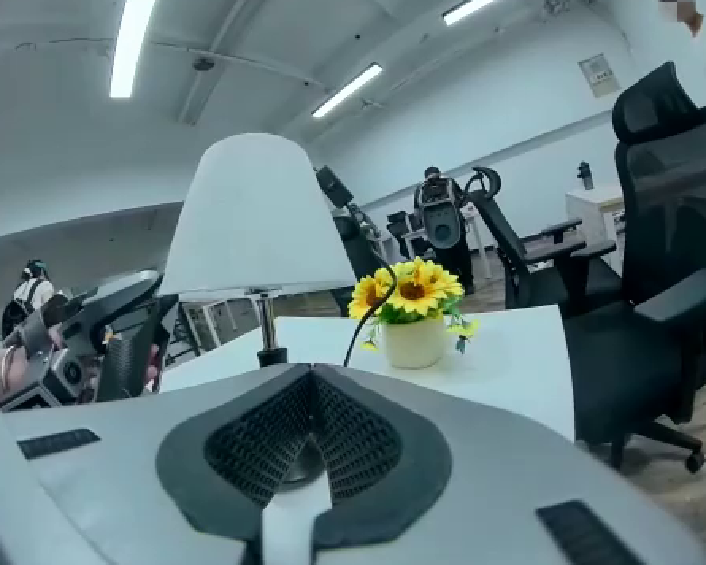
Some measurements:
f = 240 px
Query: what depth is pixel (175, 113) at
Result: 240.6 cm.
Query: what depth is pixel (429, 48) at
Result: 251.8 cm.
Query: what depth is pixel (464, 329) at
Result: 33.3 cm.
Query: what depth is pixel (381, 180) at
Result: 425.0 cm.
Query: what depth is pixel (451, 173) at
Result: 351.6 cm.
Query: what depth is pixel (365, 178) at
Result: 442.6 cm.
